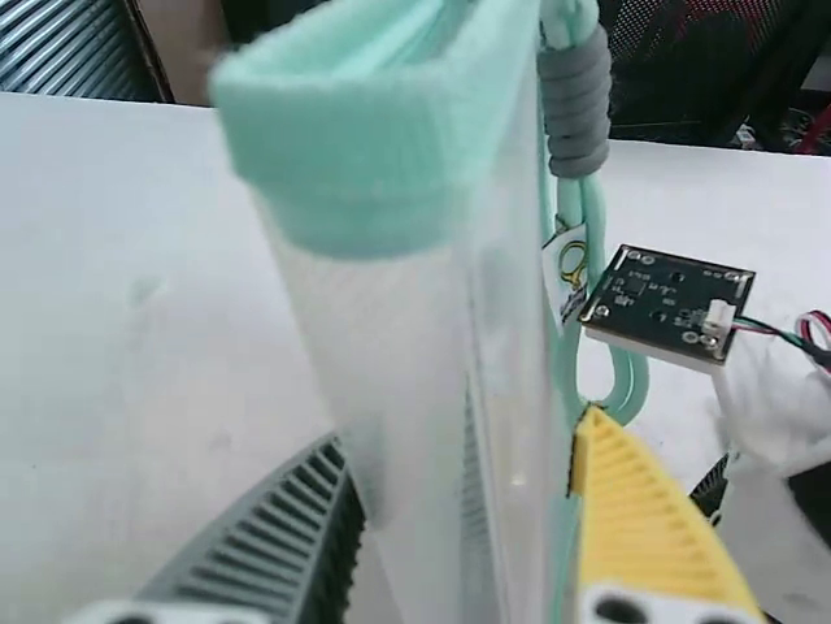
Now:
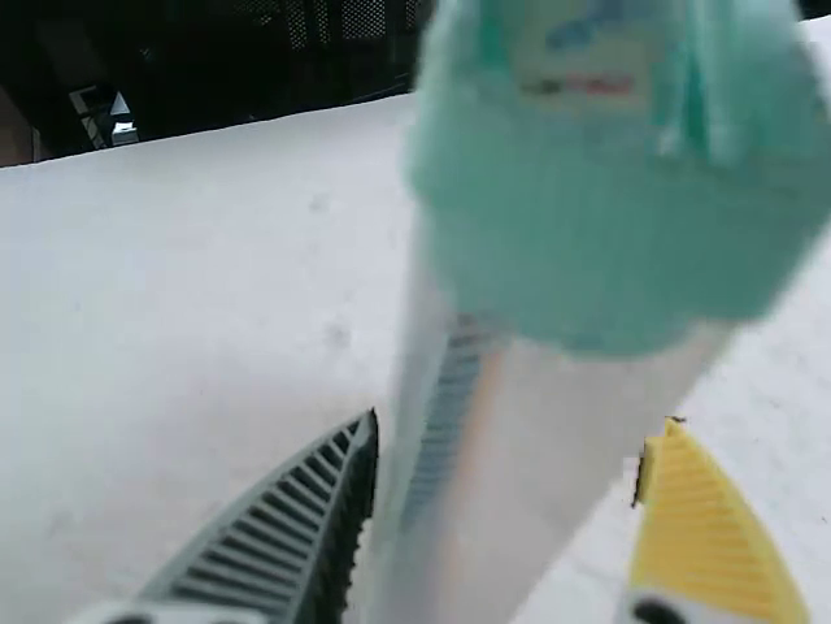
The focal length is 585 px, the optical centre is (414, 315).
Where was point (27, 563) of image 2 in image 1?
[183, 465]
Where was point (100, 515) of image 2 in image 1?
[255, 444]
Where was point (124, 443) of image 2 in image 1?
[288, 387]
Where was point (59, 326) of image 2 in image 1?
[256, 262]
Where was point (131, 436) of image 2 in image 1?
[297, 382]
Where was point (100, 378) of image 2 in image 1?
[281, 321]
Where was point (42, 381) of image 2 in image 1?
[232, 306]
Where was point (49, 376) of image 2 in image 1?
[239, 303]
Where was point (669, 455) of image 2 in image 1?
on the gripper
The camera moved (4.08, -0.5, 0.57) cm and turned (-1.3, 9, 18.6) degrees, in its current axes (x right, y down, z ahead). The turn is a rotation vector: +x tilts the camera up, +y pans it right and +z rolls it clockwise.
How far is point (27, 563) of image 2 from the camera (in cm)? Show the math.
Same point in image 1: (183, 465)
Lens distortion: small
Corrected for the turn = (183, 465) rotated by (1.3, -9, -18.6) degrees = (137, 546)
Parallax in x = 137 - 27 = 110 px
Pixels from centre = 137 - 414 = -277 px
Depth = (focal length * move right - pixels from centre * move ahead) / parallax = (585 * 4.08 - (-277) * 0.57) / 110 = (2386.8 - (-157.89)) / 110 = 2544.69 / 110 = 23.1 cm
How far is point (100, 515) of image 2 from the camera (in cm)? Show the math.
Same point in image 1: (255, 444)
Lens distortion: small
Corrected for the turn = (255, 444) rotated by (1.3, -9, -18.6) degrees = (205, 498)
Parallax in x = 205 - 100 = 105 px
Pixels from centre = 205 - 414 = -209 px
Depth = (focal length * move right - pixels from centre * move ahead) / parallax = (585 * 4.08 - (-209) * 0.57) / 105 = (2386.8 - (-119.13)) / 105 = 2505.93 / 105 = 23.9 cm
